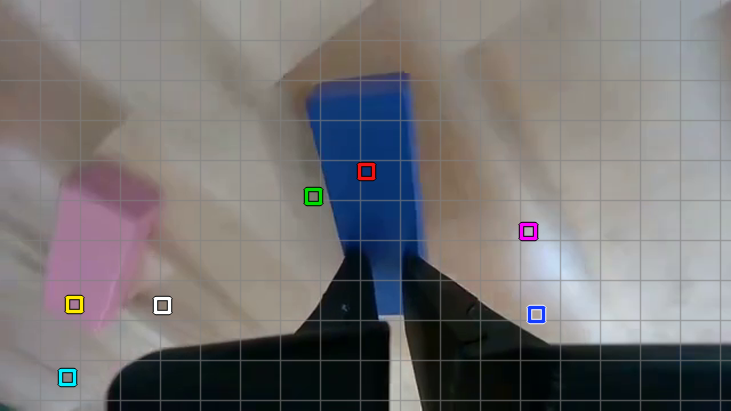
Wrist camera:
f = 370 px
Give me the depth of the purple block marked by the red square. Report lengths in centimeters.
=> 9.1
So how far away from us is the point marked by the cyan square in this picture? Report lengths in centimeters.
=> 19.8
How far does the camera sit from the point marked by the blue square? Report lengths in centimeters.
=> 13.2
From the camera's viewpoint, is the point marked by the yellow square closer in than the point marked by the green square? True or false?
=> False.
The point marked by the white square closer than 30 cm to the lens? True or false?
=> True.
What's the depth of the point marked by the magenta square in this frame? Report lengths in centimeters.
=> 11.2
